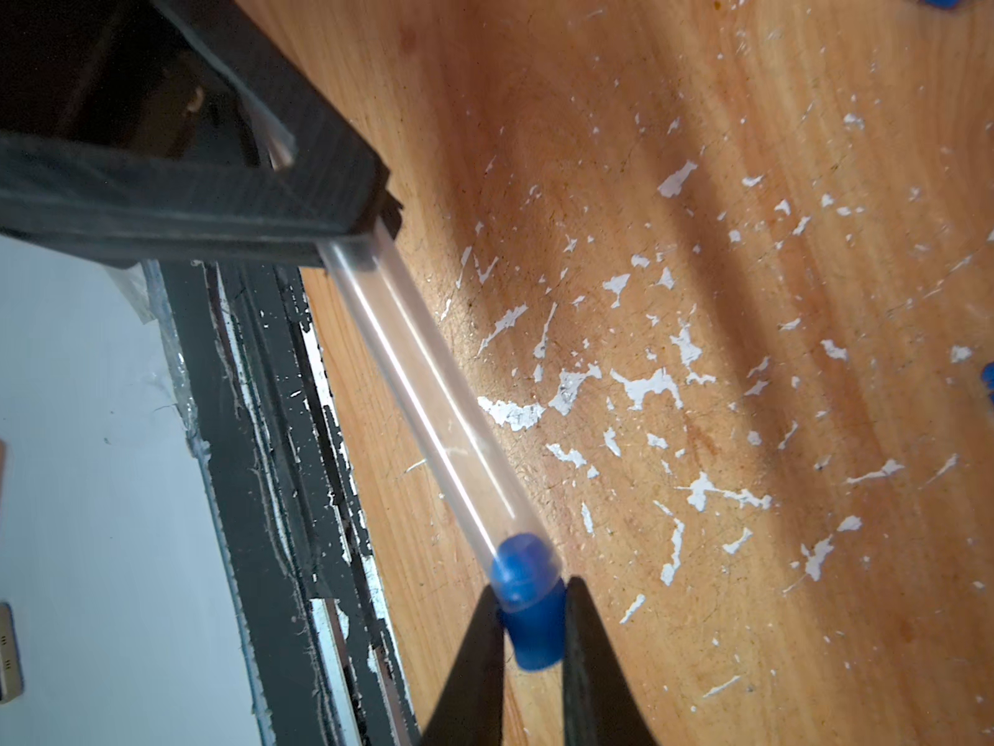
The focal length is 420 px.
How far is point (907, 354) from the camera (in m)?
0.18
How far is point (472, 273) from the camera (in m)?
0.24
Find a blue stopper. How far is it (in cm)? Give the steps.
Location: (528, 586)
Edges: (501, 608), (565, 593)
Size in the image = √((565 − 501)² + (608 − 593)²) = 66 px
Real size ≈ 1.3 cm
Depth = focal length × real size / size in the image = 420 × 1.3 / 66 = 8.3 cm
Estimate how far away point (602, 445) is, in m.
0.22
